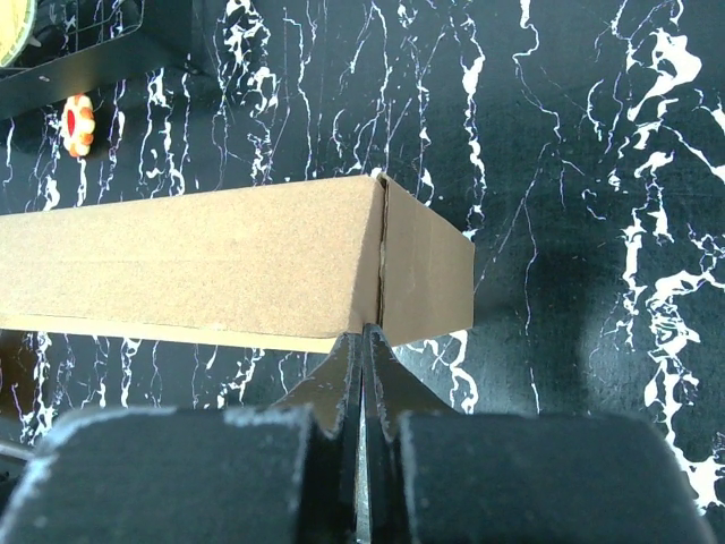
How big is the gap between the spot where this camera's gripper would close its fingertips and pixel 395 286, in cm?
2.7

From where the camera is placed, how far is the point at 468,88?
1.060 ft

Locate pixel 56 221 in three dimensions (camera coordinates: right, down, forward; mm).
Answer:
(-156, -28, 219)

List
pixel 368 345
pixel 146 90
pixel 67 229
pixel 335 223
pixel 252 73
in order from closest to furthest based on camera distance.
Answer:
pixel 368 345
pixel 335 223
pixel 67 229
pixel 252 73
pixel 146 90

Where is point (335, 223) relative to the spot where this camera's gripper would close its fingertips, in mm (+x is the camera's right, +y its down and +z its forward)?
(-9, -38, 4)

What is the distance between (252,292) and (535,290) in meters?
0.213

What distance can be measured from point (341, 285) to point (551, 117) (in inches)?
9.29

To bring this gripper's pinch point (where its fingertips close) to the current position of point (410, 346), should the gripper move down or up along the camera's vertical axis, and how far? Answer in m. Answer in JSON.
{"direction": "down", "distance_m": 0.032}

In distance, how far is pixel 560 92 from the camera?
0.298m

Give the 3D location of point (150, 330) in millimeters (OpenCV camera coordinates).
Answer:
(-83, 20, 168)

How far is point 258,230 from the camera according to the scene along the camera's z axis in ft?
0.538

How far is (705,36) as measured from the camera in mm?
267

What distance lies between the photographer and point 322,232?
0.153 metres

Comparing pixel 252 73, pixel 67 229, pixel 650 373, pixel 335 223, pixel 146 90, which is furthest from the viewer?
pixel 146 90

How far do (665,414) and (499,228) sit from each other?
0.154 metres

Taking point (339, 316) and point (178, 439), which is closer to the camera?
point (178, 439)

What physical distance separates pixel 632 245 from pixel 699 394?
0.316 ft

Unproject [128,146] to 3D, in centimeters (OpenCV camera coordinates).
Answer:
(-25.0, -13.6, 46.0)

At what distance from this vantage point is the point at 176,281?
165mm

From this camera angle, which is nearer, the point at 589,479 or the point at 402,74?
the point at 589,479

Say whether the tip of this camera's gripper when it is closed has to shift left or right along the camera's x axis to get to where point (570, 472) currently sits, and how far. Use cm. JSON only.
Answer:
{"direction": "right", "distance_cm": 1.6}

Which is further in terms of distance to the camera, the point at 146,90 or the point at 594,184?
the point at 146,90

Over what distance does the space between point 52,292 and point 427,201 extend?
0.783ft

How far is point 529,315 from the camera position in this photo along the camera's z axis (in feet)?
0.984

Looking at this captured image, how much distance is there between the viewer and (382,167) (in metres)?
0.347

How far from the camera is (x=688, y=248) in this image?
10.46 inches

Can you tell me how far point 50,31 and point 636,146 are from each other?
0.625m
